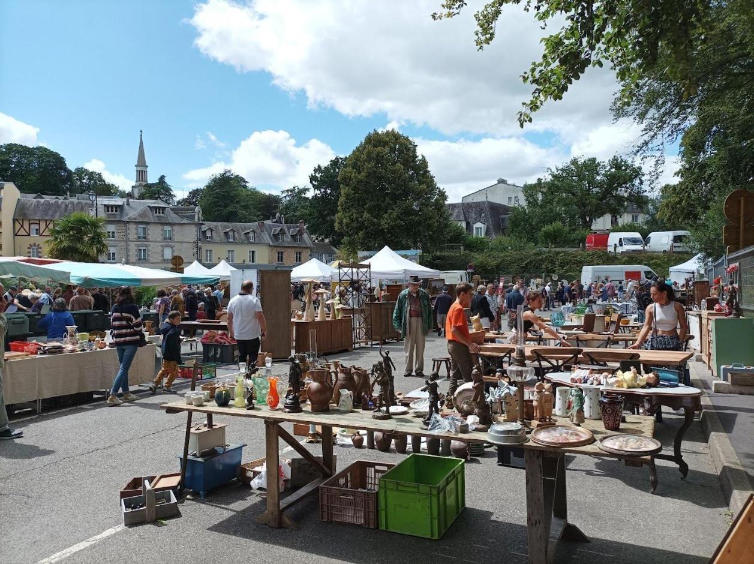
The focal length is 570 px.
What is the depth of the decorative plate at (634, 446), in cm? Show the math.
Edge pixels: (598, 443), (662, 447)
Real size ~ 38.5 cm
Size in pixels = sqrt((662 - 598)**2 + (447 - 443)**2) = 64 px
Distance from the camera = focal length * real size / size in pixels = 570 * 38.5 / 64 = 342.9 cm
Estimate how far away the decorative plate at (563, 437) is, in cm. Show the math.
Edge pixels: (530, 435), (595, 438)
Real size ~ 39.0 cm
Size in pixels = sqrt((595 - 530)**2 + (438 - 435)**2) = 65 px
Distance from the camera = focal length * real size / size in pixels = 570 * 39.0 / 65 = 342.0 cm
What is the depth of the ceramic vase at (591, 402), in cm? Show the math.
Edge pixels: (591, 385), (592, 420)
Real size ~ 24.6 cm
Size in pixels = sqrt((592 - 591)**2 + (420 - 385)**2) = 35 px
Distance from the camera = focal length * real size / size in pixels = 570 * 24.6 / 35 = 400.6 cm
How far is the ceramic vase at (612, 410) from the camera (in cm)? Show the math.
Edge pixels: (612, 394), (610, 430)
Real size ~ 24.1 cm
Size in pixels = sqrt((612 - 610)**2 + (430 - 394)**2) = 36 px
Distance from the camera = focal length * real size / size in pixels = 570 * 24.1 / 36 = 381.6 cm
